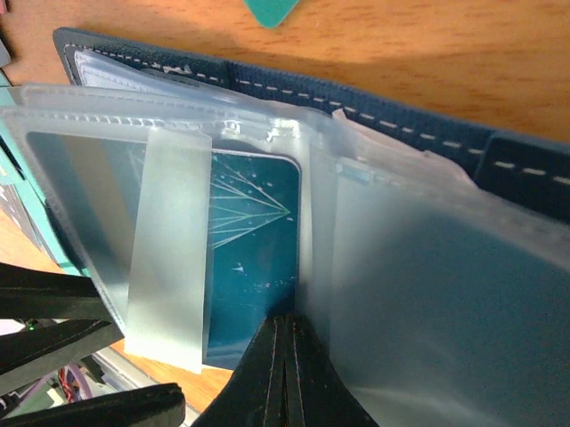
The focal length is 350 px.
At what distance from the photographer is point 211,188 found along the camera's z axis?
69 mm

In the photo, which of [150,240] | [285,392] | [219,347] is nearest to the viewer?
[285,392]

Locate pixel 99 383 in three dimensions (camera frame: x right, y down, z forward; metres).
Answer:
(-0.220, 0.208, 0.416)

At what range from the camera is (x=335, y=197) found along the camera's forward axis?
58 millimetres

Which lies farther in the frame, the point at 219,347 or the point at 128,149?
the point at 219,347

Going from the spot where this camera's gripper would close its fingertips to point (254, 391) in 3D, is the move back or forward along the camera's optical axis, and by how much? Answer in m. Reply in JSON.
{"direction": "back", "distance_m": 0.038}

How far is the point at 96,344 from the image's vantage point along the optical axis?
0.116 metres

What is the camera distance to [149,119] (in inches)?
2.51

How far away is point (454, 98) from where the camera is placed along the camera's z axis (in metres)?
0.046

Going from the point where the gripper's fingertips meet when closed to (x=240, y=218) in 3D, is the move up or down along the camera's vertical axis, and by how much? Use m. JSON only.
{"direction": "up", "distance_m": 0.032}

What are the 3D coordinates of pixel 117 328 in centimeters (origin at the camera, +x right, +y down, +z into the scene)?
(-5.5, 3.9, 11.6)

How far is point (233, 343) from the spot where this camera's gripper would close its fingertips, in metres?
0.018

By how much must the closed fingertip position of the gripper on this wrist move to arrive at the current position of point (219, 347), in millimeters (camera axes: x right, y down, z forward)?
(-20, 7, 10)

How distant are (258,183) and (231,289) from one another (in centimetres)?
3.6

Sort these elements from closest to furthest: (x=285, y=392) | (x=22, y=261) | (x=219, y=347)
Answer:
(x=285, y=392) → (x=219, y=347) → (x=22, y=261)

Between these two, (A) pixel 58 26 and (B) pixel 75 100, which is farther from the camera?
(A) pixel 58 26

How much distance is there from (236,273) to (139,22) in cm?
5.9

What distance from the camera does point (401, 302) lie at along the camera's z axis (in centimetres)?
6.3

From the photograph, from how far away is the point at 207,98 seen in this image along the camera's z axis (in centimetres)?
6.1

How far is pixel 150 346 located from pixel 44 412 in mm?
38

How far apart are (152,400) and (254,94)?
0.249ft

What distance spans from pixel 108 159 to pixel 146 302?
0.046m

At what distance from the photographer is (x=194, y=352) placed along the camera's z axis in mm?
108

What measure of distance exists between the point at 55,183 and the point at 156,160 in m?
0.027

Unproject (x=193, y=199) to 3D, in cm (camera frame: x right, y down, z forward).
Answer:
(-1.8, -0.2, 7.2)

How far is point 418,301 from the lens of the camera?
0.201 feet
